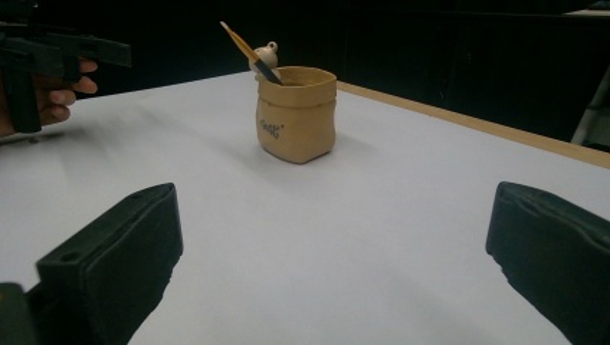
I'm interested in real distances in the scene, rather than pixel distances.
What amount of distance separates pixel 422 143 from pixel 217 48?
100.3 cm

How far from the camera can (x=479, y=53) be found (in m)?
1.492

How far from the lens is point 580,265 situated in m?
0.062

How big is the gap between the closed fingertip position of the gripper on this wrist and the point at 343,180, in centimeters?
17.1

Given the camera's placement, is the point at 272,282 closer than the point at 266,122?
Yes

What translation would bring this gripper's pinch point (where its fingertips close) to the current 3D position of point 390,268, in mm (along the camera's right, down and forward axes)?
(44, 52, 79)

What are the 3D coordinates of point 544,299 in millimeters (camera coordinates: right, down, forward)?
(54, 29, 70)

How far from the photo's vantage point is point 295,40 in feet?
4.522

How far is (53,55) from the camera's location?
26.0 cm

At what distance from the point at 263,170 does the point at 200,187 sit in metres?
0.060

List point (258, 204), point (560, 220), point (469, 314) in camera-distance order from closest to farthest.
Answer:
point (560, 220) < point (469, 314) < point (258, 204)

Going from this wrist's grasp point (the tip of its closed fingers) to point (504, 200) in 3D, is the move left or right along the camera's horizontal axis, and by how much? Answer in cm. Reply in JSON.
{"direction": "right", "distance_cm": 4.2}

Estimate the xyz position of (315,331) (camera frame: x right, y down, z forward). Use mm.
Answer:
(6, 79, 155)

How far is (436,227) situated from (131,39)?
1.055 metres

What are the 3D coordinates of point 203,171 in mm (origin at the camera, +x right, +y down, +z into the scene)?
(-96, 0, 298)

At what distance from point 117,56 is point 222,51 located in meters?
0.867

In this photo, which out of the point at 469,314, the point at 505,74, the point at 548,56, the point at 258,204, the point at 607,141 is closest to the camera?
the point at 469,314

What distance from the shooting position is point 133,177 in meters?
0.290

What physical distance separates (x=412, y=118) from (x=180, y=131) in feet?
0.981

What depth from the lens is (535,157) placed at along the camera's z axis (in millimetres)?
316

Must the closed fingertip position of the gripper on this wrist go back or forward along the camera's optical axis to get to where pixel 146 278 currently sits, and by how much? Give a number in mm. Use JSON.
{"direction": "back", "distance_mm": 42}

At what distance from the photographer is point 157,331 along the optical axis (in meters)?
0.156

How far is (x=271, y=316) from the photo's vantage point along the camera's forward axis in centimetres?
16.3

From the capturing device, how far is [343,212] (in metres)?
0.241

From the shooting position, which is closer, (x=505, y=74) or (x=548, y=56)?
(x=548, y=56)

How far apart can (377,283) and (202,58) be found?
1.124 m

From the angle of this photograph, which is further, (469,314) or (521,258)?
(469,314)
